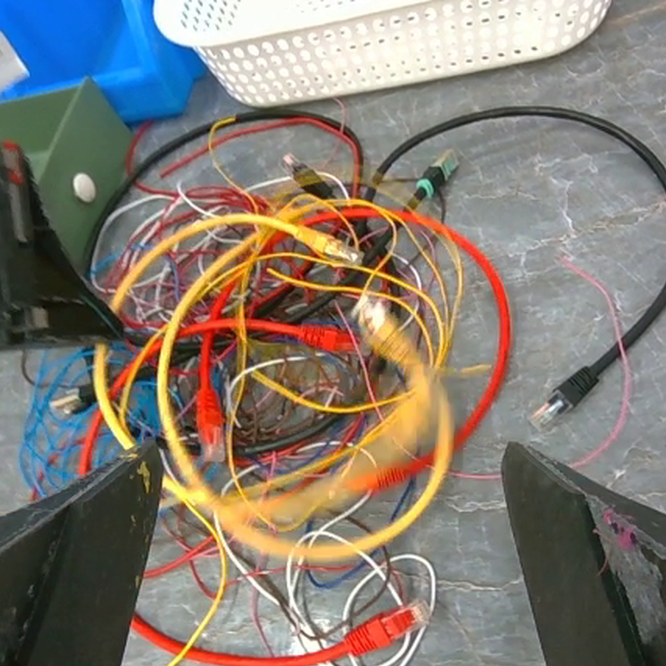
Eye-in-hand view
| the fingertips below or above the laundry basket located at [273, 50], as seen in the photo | Below. |
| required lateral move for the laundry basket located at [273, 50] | Left. |
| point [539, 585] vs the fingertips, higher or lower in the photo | Lower. |
